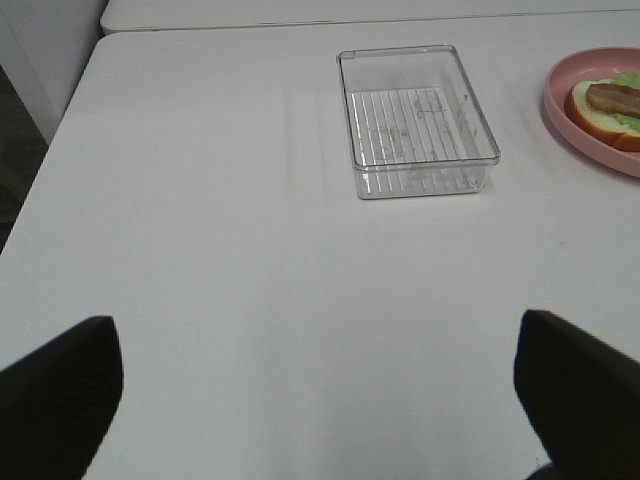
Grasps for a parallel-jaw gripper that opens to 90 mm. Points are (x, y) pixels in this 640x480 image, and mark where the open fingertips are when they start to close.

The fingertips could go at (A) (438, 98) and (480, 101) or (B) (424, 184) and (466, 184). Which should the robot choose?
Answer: A

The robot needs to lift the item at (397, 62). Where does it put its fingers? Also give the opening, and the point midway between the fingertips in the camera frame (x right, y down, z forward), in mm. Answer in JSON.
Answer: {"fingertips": [[442, 119], [491, 116]], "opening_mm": 51, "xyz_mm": [155, -104, 518]}

